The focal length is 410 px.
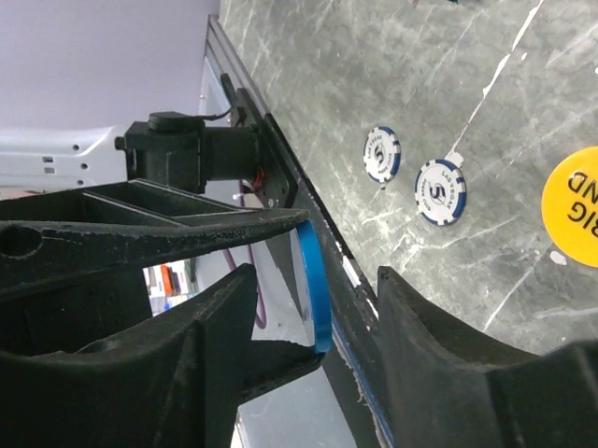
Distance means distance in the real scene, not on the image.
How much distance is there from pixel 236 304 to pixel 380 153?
0.203 metres

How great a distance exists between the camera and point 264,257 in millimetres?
522

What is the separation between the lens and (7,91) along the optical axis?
0.621m

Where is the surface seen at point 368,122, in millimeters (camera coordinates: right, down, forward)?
(53, -76, 302)

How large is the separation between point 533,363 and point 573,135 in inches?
6.67

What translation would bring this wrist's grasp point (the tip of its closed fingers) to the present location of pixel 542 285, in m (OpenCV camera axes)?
(0.111, 0.012, 0.037)

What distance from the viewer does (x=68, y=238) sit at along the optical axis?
4.42 inches

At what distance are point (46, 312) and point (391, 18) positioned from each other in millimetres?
256

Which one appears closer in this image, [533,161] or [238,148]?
[533,161]

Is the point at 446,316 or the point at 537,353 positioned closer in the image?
the point at 446,316

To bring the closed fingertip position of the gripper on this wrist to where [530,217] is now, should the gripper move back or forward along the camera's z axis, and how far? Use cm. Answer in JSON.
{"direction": "forward", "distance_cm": 3.9}

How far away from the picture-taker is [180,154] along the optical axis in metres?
0.421

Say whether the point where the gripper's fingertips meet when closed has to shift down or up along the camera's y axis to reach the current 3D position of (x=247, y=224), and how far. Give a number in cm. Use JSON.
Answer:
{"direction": "up", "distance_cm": 1.8}

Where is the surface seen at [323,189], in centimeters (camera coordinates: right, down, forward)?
(2.3, -3.2, 37.5)

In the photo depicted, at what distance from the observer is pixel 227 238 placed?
12.7 centimetres

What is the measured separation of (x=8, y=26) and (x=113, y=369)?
0.689 metres

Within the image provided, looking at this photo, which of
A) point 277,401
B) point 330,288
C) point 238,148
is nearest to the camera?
point 330,288

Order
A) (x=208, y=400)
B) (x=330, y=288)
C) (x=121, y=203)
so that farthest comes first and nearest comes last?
(x=330, y=288), (x=121, y=203), (x=208, y=400)

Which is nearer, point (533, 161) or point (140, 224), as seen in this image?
point (140, 224)

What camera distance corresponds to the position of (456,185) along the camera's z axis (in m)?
0.226

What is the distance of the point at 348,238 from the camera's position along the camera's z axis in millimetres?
343

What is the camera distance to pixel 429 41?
0.238 m

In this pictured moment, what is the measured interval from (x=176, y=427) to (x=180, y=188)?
383mm

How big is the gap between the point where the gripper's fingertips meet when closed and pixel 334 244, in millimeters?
217

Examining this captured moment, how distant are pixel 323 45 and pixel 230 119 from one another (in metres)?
0.244

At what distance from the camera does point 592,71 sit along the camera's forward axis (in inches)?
6.18

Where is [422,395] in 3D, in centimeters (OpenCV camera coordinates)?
(2.2, 3.0, 7.0)
